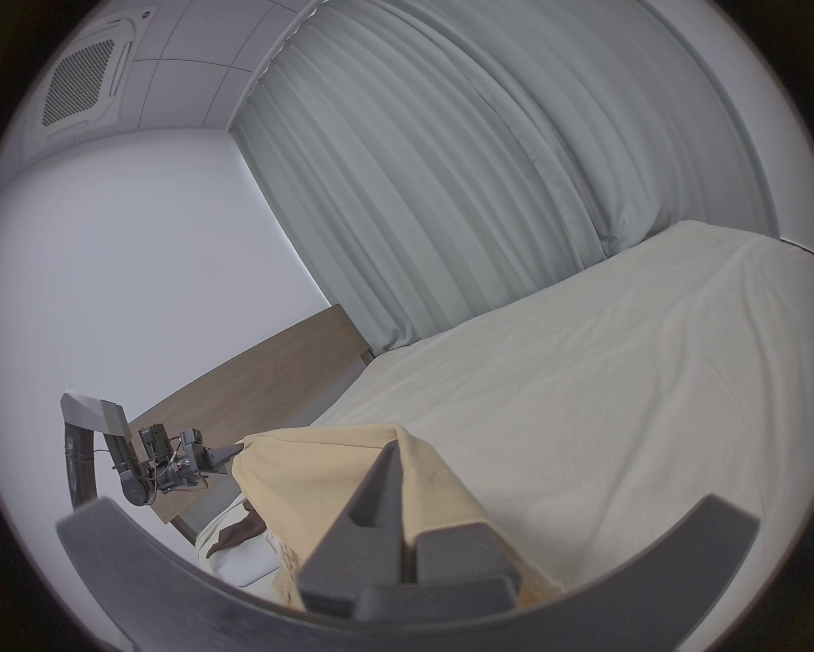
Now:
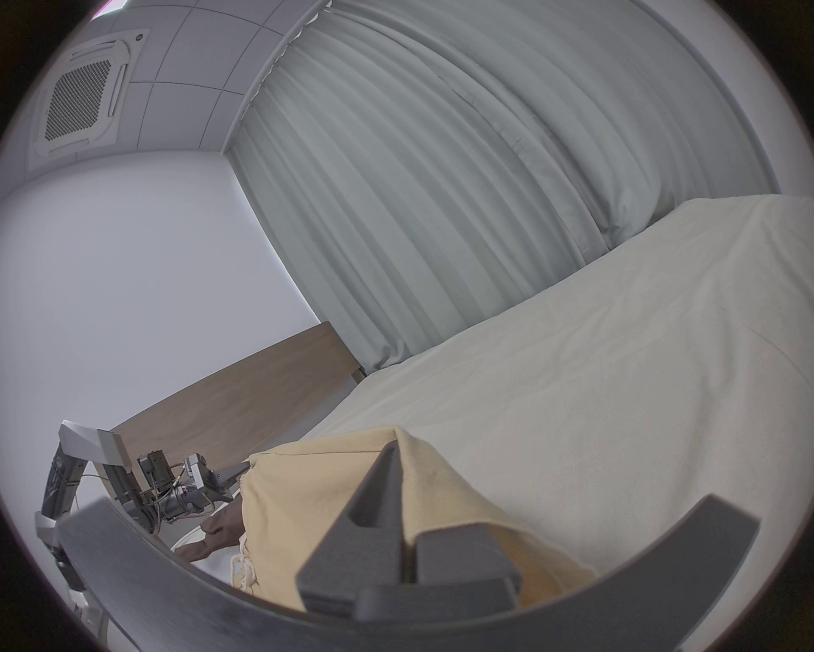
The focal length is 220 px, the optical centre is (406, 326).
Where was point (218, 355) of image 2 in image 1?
[235, 339]
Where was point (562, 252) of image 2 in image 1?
[564, 255]
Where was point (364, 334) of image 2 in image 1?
[375, 317]
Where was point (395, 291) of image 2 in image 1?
[406, 279]
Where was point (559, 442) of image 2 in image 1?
[558, 414]
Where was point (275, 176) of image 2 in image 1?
[286, 158]
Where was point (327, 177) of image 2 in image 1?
[343, 164]
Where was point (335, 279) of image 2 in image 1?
[348, 264]
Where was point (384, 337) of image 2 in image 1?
[393, 321]
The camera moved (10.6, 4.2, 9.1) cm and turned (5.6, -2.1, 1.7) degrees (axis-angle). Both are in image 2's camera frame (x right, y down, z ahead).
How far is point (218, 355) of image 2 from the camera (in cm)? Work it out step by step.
In image 1: (235, 339)
Lens distortion: too large to triangulate
Estimated depth ≈ 92.2 cm
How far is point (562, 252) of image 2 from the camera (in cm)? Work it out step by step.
In image 1: (564, 255)
Lens distortion: too large to triangulate
Estimated depth ≈ 78.1 cm
